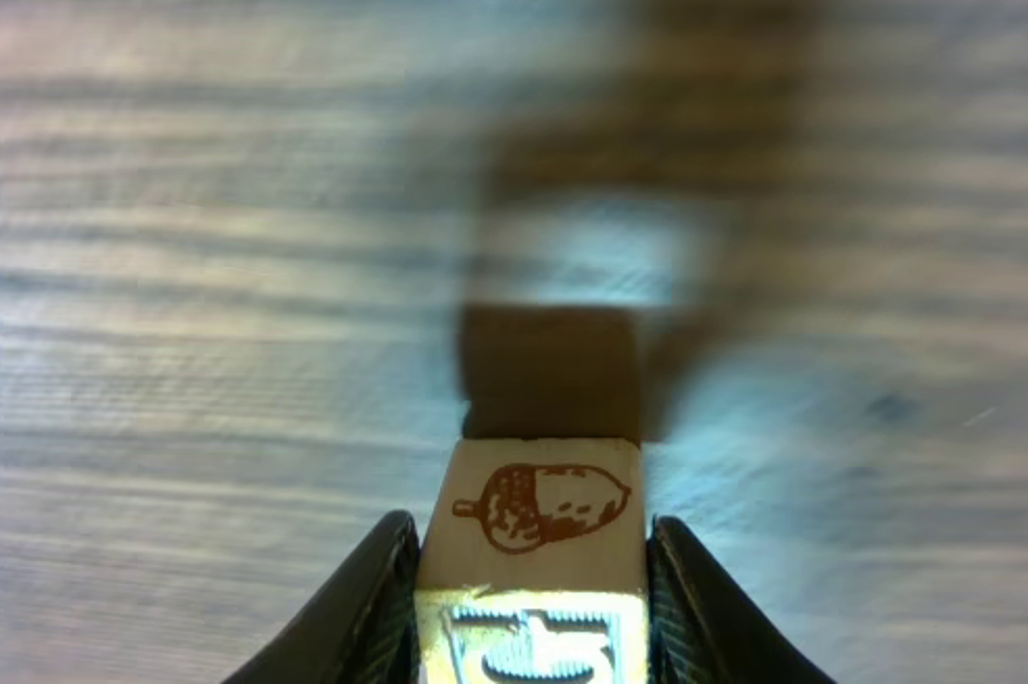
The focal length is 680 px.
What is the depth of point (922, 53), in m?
0.072
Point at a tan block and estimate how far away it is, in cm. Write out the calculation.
Position in the image: (530, 570)
Endpoints: (422, 562), (643, 562)
Size in pixels = 643 - 422 = 221 px
Physical size ~ 2.8 cm
Depth = focal length * physical size / size in pixels = 680 * 2.8 / 221 = 8.6 cm
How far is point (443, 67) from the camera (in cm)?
8.1
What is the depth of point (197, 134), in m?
0.090
